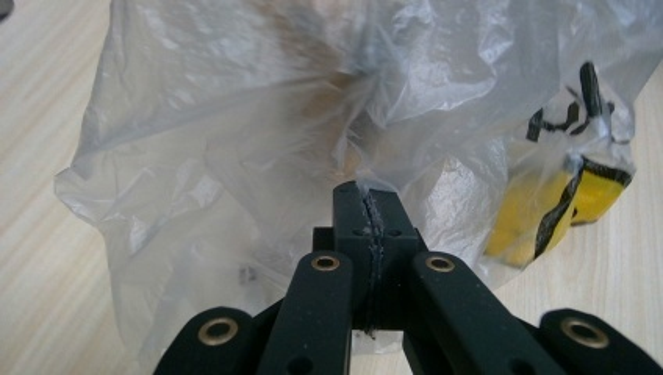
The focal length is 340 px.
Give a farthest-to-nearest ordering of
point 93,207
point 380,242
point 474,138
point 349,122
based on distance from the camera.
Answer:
1. point 93,207
2. point 349,122
3. point 474,138
4. point 380,242

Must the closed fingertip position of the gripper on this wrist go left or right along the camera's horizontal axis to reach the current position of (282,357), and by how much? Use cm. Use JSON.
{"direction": "left", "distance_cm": 1.7}

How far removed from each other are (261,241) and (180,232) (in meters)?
0.04

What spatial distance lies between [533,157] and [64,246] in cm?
23.7

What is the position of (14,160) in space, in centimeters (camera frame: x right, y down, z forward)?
(-19.4, -1.7, 20.6)

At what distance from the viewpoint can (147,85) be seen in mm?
193

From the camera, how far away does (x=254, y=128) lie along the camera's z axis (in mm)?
180

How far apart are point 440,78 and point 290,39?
0.287 feet

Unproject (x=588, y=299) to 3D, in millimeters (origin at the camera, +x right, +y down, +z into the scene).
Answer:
(133, 58, 174)

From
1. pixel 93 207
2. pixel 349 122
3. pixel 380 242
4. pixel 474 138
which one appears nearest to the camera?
pixel 380 242

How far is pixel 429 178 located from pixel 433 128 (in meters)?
0.02

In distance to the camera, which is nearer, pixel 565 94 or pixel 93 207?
pixel 565 94

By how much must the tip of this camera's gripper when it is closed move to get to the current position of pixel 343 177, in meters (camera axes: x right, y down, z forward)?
(-0.005, -0.012, 0.035)

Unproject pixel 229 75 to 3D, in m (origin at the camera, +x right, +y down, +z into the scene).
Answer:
(-0.058, -0.063, 0.190)

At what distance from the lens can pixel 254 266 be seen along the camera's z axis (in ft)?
0.55

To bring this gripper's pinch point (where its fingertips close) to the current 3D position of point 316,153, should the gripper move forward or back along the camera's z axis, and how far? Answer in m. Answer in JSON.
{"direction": "forward", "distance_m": 0.049}

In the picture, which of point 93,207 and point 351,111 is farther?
point 93,207

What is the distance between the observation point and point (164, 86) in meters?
0.19

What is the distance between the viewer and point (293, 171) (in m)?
0.17

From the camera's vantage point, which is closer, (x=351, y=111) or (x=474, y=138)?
(x=474, y=138)

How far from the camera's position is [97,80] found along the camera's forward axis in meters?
0.20

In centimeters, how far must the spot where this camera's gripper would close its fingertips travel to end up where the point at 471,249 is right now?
5.9

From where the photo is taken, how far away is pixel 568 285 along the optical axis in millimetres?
177

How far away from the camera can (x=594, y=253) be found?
0.18 metres

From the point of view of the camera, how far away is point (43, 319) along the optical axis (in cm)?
16.6

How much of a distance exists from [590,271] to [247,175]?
188 mm
